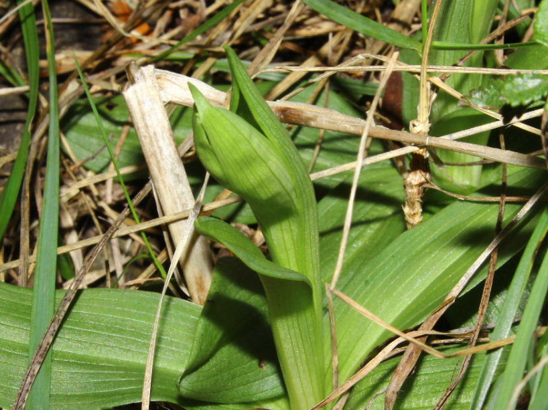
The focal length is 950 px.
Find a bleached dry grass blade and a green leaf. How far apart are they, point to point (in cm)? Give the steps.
Bleached dry grass blade: pixel (338, 122), depth ≈ 18.3 cm
Green leaf: pixel (285, 323), depth ≈ 16.7 cm
Difference in the image plane ≈ 3.9 cm
Depth difference = 18.3 - 16.7 = 1.6 cm
Straight-line distance = √(difference in the image plane² + depth difference²) = √(3.9² + 1.6²) = 4.2 cm
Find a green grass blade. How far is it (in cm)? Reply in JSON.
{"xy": [385, 30], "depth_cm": 19.9}
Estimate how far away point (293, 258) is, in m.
0.166
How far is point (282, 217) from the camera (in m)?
0.159
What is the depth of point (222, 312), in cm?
17.8
